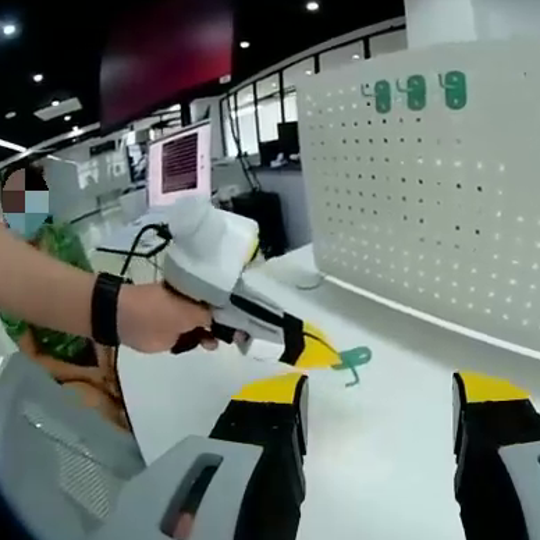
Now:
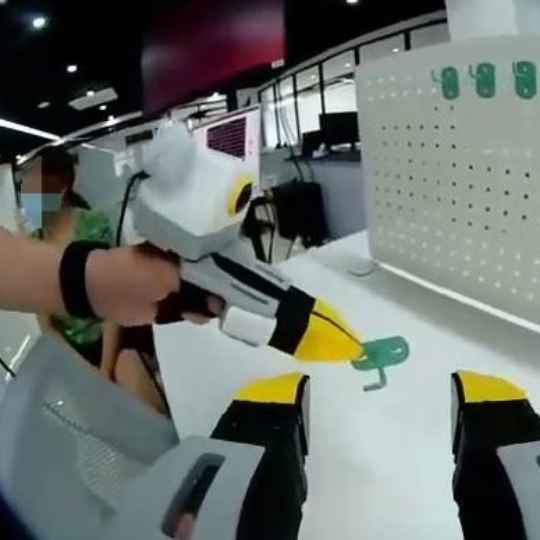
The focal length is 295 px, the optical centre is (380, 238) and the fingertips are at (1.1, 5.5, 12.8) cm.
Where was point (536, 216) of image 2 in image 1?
[477, 227]
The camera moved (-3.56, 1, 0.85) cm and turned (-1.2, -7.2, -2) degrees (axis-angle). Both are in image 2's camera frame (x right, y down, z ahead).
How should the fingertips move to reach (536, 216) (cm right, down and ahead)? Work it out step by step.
Same point in image 1: (477, 227)
Lens distortion: too large to triangulate
Depth ≈ 31.1 cm
Right of the camera ≈ 18.3 cm
Down from the camera ≈ -2.6 cm
Offset = (right, down, depth) - fingertips = (18.3, -2.6, 31.1) - (1.1, 5.5, 12.8) = (17.2, -8.1, 18.3) cm
Would the fingertips close on that exact spot? no
